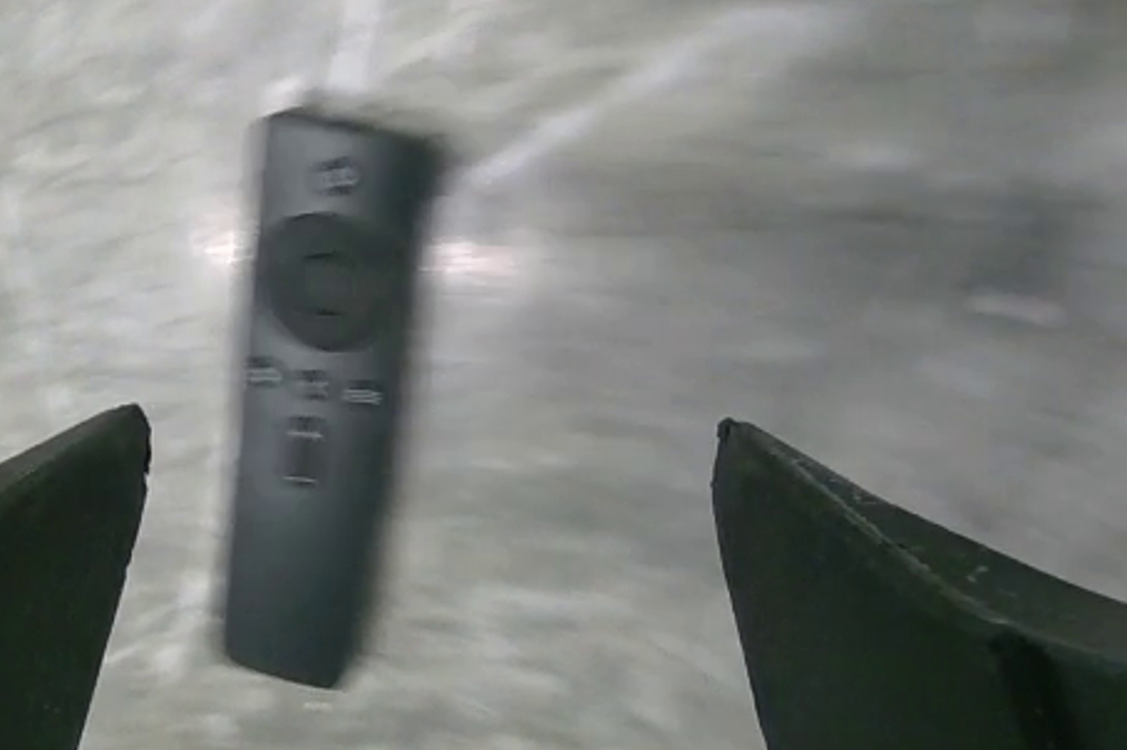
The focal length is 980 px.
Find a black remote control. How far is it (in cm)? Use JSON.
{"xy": [348, 185], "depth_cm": 20.7}
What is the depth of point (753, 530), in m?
0.129
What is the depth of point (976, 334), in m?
0.201
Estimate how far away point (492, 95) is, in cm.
20.6
